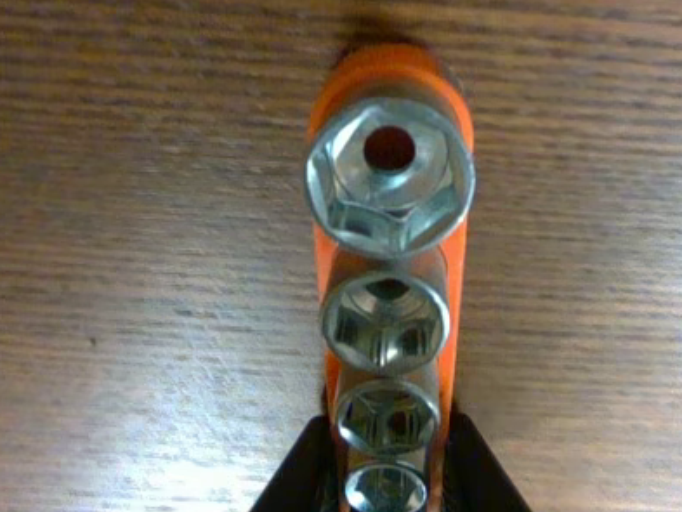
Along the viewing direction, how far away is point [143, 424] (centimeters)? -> Depth: 10.5 centimeters.
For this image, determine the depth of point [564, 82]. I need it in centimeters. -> The depth is 6.4 centimeters.
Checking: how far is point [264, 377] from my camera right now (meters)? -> Somewhere near 0.095 meters.
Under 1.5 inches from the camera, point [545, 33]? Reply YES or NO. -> NO
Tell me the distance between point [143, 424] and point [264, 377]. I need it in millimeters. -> Approximately 27 millimeters.
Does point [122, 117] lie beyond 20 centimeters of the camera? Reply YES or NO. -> NO
